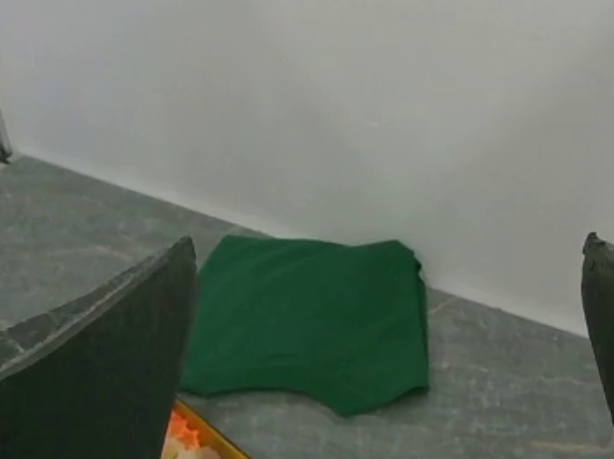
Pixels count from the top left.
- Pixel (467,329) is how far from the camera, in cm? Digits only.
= 78.3
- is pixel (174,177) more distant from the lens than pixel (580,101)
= Yes
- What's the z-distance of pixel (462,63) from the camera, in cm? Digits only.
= 66.8
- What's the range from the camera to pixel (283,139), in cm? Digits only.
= 83.8
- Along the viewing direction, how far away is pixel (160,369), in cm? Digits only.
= 13.4
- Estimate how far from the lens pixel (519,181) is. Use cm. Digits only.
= 71.4
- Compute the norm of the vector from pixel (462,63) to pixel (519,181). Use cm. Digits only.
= 14.6
